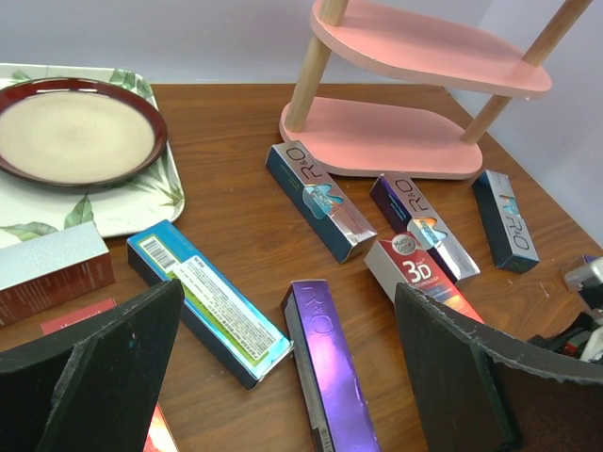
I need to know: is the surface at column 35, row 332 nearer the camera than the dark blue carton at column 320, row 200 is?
Yes.
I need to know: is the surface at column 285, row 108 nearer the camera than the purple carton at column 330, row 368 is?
No.
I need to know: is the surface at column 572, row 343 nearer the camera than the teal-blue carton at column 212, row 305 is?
Yes.
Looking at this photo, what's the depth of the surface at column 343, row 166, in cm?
54.9 centimeters.
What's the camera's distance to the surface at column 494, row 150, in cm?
78.2 centimeters.
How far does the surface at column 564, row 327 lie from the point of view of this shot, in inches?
20.6 inches.
